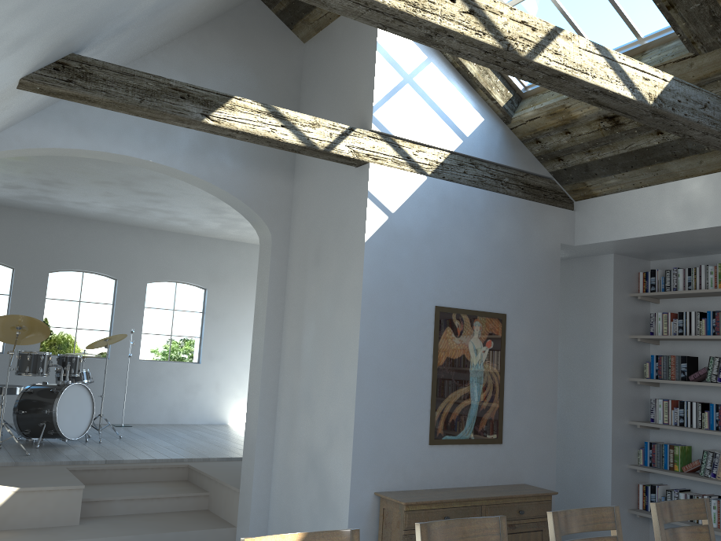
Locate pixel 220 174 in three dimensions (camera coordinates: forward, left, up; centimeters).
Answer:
(588, 118, 81)

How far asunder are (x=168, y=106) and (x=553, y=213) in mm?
3441

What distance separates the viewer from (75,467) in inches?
261

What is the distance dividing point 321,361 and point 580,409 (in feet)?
9.10

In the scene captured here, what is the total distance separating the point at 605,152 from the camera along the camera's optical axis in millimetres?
5608

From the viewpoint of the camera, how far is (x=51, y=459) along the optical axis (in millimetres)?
6766

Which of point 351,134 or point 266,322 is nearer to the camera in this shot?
point 351,134

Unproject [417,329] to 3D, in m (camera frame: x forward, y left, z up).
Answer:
(5.27, -0.43, -0.45)

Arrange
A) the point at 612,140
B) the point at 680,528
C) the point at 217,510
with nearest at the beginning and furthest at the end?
the point at 680,528 → the point at 612,140 → the point at 217,510

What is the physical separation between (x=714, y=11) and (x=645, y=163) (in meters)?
1.51

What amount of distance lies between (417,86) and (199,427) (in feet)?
22.5

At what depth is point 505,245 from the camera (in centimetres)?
582

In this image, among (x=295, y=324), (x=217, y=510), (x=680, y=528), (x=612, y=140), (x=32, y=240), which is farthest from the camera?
(x=32, y=240)

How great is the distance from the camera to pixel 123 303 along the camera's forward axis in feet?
34.1

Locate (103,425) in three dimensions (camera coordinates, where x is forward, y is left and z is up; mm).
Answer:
(9974, 3664, -2202)

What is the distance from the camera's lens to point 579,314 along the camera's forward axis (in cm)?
681

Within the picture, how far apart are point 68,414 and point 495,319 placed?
4.92 meters

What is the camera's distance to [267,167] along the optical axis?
6.12 metres

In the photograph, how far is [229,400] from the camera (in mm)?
11158

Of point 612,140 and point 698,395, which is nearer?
point 612,140

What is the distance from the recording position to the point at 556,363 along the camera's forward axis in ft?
19.8

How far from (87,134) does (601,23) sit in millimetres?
3902

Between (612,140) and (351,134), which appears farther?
(612,140)
